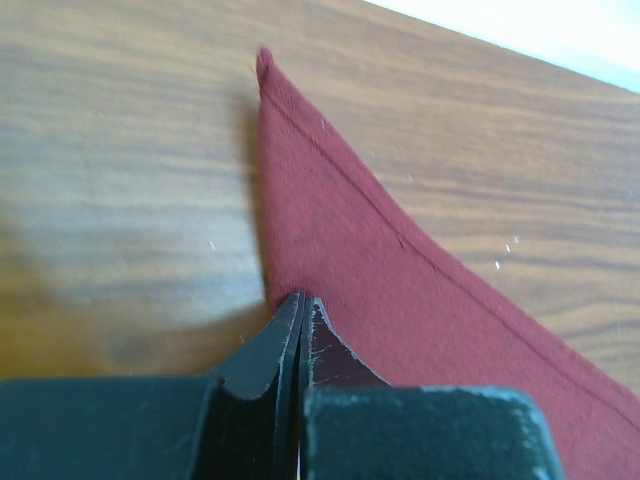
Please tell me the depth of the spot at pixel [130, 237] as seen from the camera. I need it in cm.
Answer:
The camera is 13.3 cm from the spot at pixel [130, 237].
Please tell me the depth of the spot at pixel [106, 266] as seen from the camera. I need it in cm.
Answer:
The depth is 12.9 cm.
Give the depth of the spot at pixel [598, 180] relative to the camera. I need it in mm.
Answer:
254 mm, roughly.
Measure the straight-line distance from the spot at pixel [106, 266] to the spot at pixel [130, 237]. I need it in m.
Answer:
Roughly 0.012 m.
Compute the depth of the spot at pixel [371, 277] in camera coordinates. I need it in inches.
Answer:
6.7 in from the camera.
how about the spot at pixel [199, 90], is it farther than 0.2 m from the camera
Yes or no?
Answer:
no
